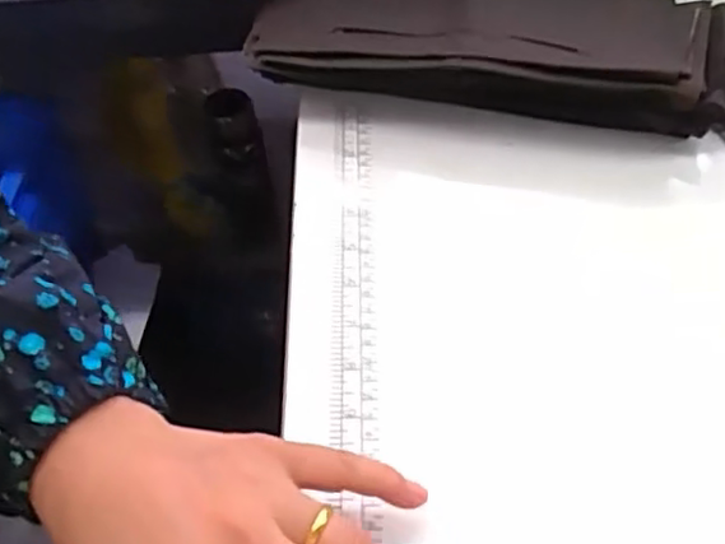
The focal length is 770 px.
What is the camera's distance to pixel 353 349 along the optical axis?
388mm

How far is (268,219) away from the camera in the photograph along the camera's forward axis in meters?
1.025

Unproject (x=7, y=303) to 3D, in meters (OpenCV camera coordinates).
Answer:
(-0.145, 0.012, 0.320)

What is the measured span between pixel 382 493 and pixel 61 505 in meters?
0.121

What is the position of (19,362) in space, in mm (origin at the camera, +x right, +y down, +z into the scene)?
(-137, 35, 315)

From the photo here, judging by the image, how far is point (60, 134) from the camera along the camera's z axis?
86.8 cm

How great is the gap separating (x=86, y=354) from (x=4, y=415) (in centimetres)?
3.7

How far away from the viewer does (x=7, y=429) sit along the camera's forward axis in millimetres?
308

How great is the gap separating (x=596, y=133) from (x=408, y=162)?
122 mm

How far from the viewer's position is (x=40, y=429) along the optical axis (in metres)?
0.308

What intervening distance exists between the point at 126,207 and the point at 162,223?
5.3 centimetres

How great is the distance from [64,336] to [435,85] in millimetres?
272

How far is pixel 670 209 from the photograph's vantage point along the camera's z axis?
448 mm

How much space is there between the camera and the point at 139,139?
2.966 ft

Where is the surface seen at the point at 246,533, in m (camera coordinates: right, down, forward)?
(-0.039, 0.087, 0.268)

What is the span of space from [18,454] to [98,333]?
0.185ft

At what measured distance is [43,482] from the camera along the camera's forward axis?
302mm

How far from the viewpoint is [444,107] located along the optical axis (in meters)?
0.499
